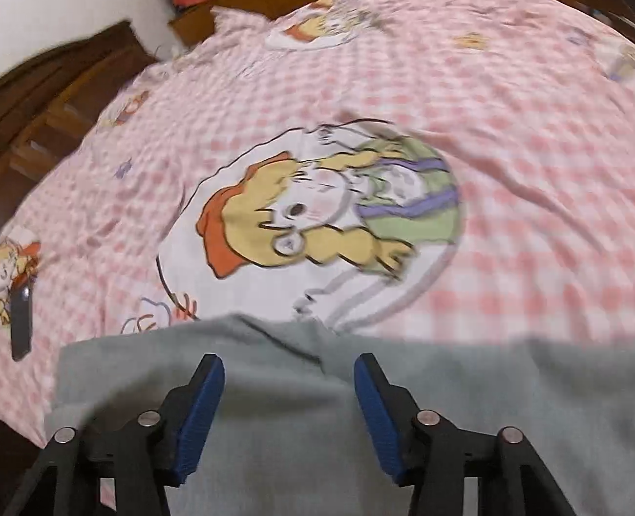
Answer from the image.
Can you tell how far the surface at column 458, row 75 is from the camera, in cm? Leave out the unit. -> 33.4
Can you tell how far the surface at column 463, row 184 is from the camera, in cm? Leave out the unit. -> 24.6
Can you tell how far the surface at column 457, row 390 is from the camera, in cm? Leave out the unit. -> 15.3
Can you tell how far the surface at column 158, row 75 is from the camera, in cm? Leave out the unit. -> 82.7
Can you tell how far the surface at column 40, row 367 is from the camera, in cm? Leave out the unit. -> 28.4
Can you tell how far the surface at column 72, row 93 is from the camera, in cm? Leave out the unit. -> 85.2
